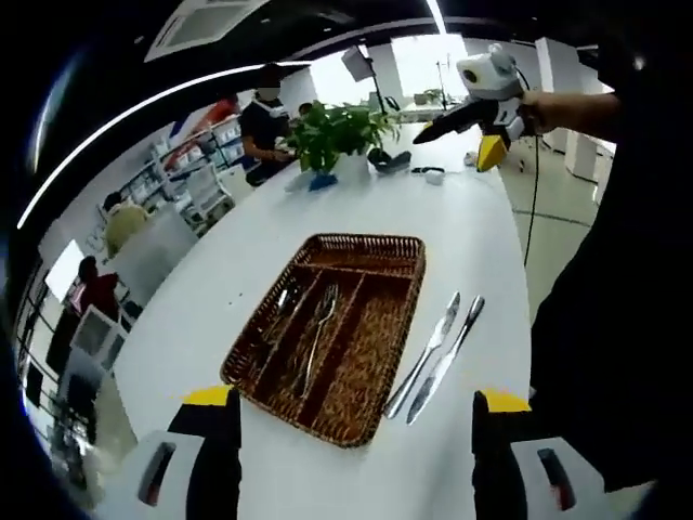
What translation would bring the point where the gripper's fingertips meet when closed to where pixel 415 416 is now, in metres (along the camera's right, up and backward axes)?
(0.073, -0.123, -0.127)

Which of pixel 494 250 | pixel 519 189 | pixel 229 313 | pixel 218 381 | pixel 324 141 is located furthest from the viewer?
pixel 519 189

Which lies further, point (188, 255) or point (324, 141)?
point (188, 255)

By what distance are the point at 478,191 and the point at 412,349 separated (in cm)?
51.6

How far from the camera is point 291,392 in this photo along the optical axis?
30.5 cm

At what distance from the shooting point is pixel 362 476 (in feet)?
0.69

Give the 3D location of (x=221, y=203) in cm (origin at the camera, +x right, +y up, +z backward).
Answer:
(-160.9, 90.4, -219.0)

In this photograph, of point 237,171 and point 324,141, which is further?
point 237,171

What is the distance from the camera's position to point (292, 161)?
1.33 metres

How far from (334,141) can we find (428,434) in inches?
29.66

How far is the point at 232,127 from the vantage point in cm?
364.2

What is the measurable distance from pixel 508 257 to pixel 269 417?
512 millimetres

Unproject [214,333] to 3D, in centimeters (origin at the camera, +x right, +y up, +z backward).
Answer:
(-33.1, -11.9, -43.7)

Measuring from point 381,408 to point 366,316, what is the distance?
0.503ft

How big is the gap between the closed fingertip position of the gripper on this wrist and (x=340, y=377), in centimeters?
20.6

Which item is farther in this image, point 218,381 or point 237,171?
point 237,171

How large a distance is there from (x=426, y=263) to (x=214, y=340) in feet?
1.55

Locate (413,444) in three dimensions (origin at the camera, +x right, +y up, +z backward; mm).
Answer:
(66, -203, -225)

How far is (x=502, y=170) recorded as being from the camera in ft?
6.91

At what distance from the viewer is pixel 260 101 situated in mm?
1017

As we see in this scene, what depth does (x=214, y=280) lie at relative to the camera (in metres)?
0.59

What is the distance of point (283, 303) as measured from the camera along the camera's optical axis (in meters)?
0.42

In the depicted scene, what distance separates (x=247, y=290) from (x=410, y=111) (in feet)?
10.26

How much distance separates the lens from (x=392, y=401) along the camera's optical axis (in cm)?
27.3

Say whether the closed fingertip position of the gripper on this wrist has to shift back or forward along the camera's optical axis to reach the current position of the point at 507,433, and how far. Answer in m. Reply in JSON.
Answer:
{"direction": "back", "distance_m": 0.065}

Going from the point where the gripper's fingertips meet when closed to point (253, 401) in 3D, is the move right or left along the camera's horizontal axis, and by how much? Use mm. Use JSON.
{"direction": "left", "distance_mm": 144}

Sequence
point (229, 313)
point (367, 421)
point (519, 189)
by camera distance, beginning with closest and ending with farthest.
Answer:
point (367, 421), point (229, 313), point (519, 189)
